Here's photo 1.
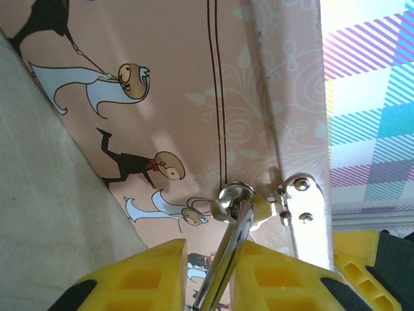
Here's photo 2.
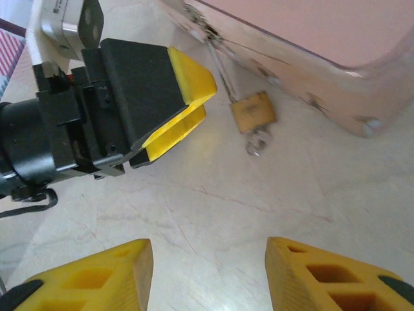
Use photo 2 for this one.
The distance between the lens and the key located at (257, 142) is 205 millimetres.
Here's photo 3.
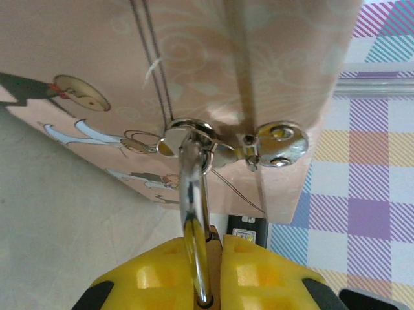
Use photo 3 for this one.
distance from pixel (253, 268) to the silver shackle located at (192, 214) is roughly 25 millimetres
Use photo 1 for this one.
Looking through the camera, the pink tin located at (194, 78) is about 72 millimetres away.
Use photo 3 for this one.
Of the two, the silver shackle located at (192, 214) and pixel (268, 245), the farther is pixel (268, 245).
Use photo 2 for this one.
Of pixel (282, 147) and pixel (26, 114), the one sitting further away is pixel (282, 147).
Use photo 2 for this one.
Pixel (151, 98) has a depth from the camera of 133 millimetres.
